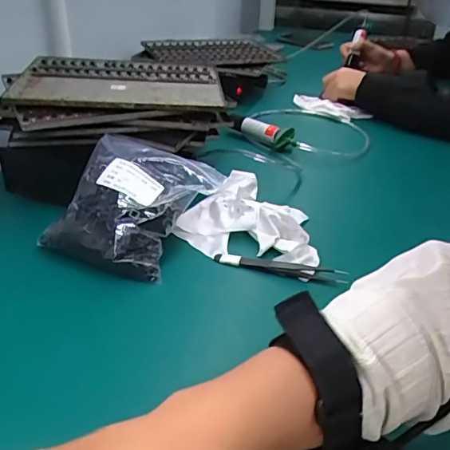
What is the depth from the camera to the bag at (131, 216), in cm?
49.5
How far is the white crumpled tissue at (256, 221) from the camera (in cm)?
52.6
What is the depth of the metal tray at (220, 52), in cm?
96.9
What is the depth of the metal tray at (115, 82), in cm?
61.4
